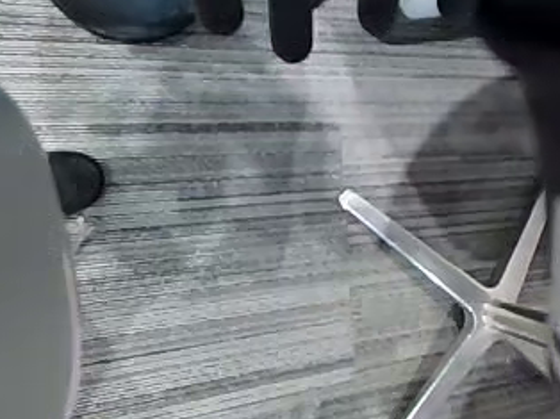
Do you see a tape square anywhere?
No.
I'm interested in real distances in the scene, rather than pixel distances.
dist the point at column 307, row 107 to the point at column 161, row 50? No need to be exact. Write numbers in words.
Seven inches.
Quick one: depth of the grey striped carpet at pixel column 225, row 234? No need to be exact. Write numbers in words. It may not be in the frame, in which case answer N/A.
Twenty-four inches.
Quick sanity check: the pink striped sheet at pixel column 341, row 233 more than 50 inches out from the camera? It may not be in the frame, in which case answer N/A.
N/A
